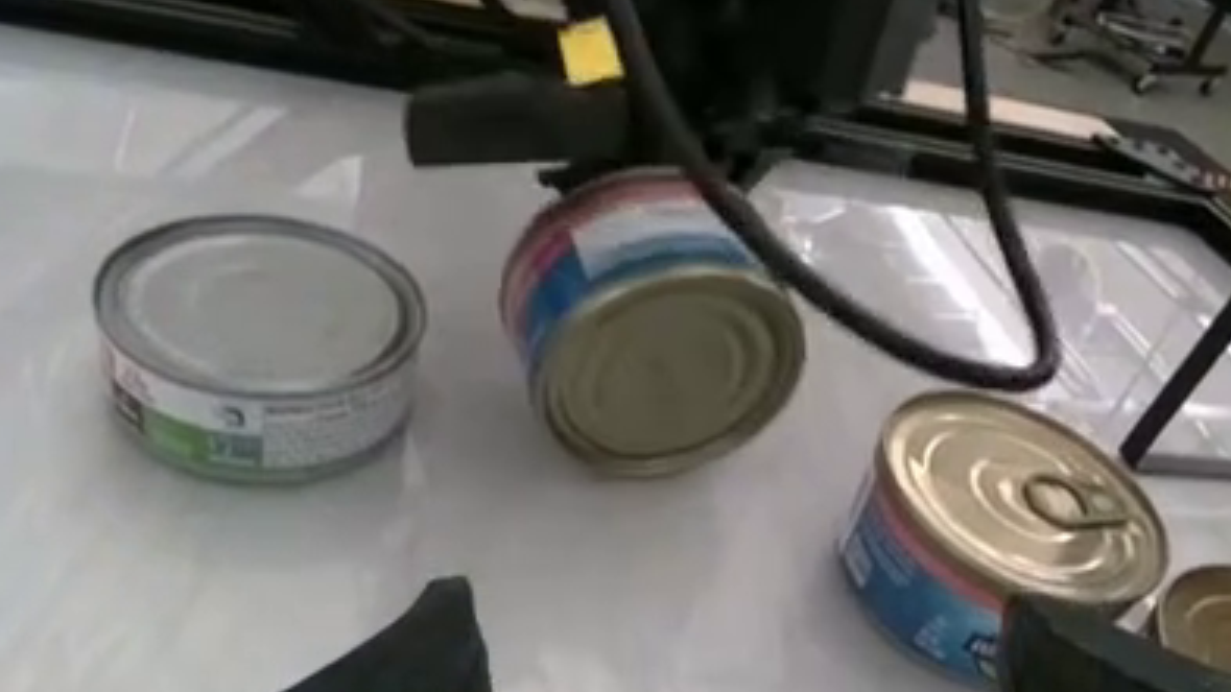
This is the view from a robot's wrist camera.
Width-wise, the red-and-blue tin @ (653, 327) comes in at 2.9 inches.
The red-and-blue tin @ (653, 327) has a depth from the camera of 10.7 inches.
